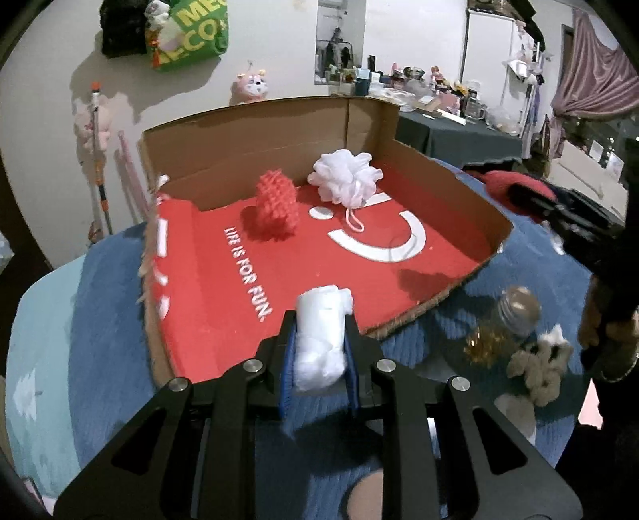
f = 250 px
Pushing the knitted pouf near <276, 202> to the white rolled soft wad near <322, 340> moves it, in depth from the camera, closer
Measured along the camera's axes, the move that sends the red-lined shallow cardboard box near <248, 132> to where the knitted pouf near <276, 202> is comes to 4.4 centimetres to the right, 9.9 centimetres down and 1.9 centimetres back.
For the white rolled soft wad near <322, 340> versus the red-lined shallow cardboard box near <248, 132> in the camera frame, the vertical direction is down.
